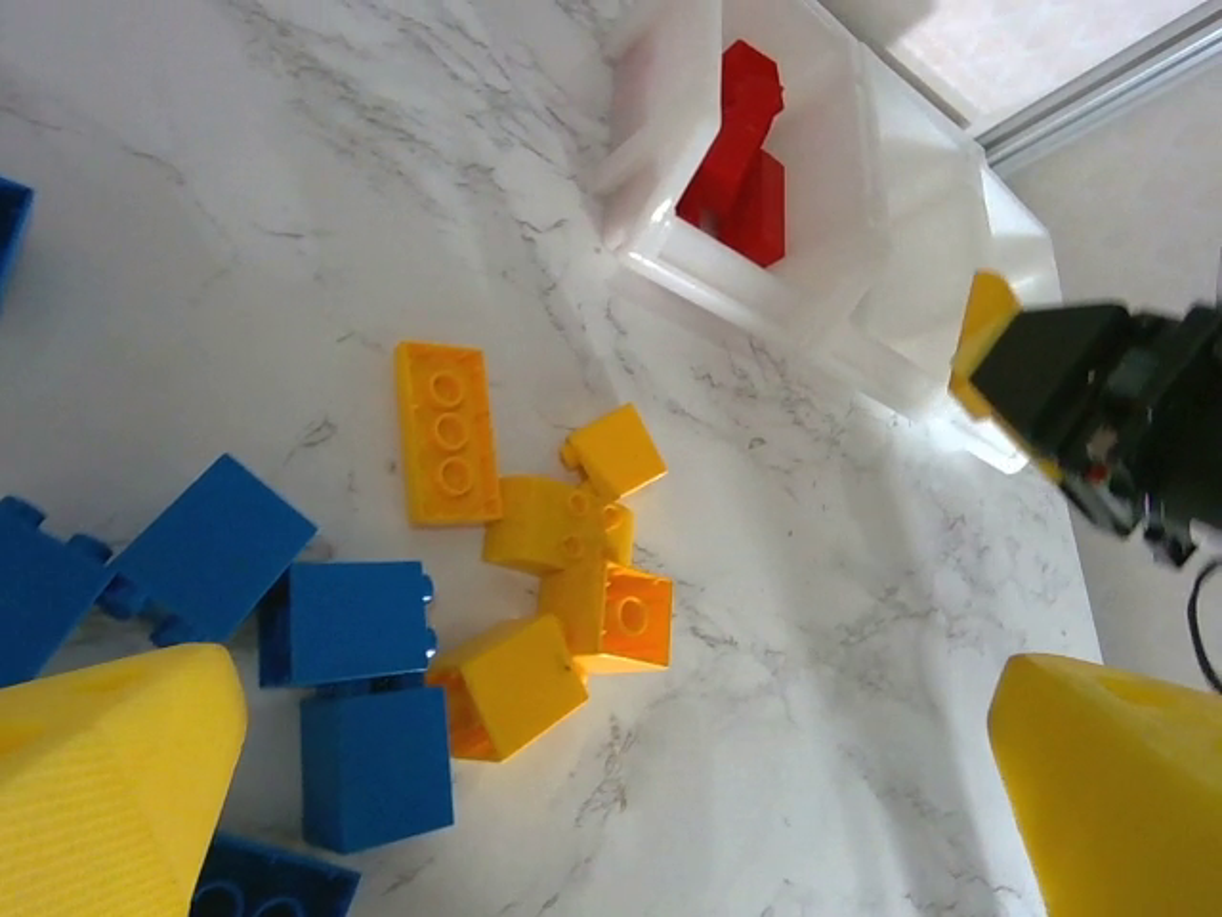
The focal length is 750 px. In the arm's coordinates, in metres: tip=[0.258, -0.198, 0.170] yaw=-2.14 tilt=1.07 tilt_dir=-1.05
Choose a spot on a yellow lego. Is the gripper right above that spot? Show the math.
Yellow lego: at (440, 381)
Where the gripper would land: (249, 713)
Error right in the picture: about 0.041 m
Error up in the picture: about 0.114 m
Picture right, in the arm's axes = (cos(yaw), sin(yaw)) = (cos(-2.14), sin(-2.14)) = (-0.539, -0.842)
Picture up, in the arm's axes = (-sin(yaw), cos(yaw)) = (0.842, -0.539)
Move = error right * picture right + error up * picture up = 0.041 * (-0.539, -0.842) + 0.114 * (0.842, -0.539) = (0.074, -0.096) m
Goal = tip + move = (0.258, -0.198) + (0.074, -0.096) = (0.332, -0.294) m
Distance to move = sqrt(0.074^2 + (-0.096)^2) = 0.121 m
Lined up (within 0.02 m)? 0.121 >= 0.02, so no
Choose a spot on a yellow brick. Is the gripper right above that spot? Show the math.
Yellow brick: at (613, 610)
Where the gripper would land: (249, 713)
Error right in the picture: about 0.098 m
Error up in the picture: about 0.036 m
Picture right, in the arm's axes = (cos(yaw), sin(yaw)) = (cos(-2.14), sin(-2.14)) = (-0.539, -0.842)
Picture up, in the arm's axes = (-sin(yaw), cos(yaw)) = (0.842, -0.539)
Move = error right * picture right + error up * picture up = 0.098 * (-0.539, -0.842) + 0.036 * (0.842, -0.539) = (-0.023, -0.102) m
Goal = tip + move = (0.258, -0.198) + (-0.023, -0.102) = (0.235, -0.300) m
Distance to move = sqrt((-0.023)^2 + (-0.102)^2) = 0.105 m
Lined up (within 0.02 m)? 0.105 >= 0.02, so no
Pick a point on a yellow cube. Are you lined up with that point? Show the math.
Yellow cube: at (613, 449)
Where the gripper would land: (249, 713)
Error right in the picture: about 0.111 m
Error up in the picture: about 0.102 m
Picture right, in the arm's axes = (cos(yaw), sin(yaw)) = (cos(-2.14), sin(-2.14)) = (-0.539, -0.842)
Picture up, in the arm's axes = (-sin(yaw), cos(yaw)) = (0.842, -0.539)
Move = error right * picture right + error up * picture up = 0.111 * (-0.539, -0.842) + 0.102 * (0.842, -0.539) = (0.026, -0.148) m
Goal = tip + move = (0.258, -0.198) + (0.026, -0.148) = (0.284, -0.346) m
Distance to move = sqrt(0.026^2 + (-0.148)^2) = 0.150 m
Lined up (within 0.02 m)? 0.150 >= 0.02, so no
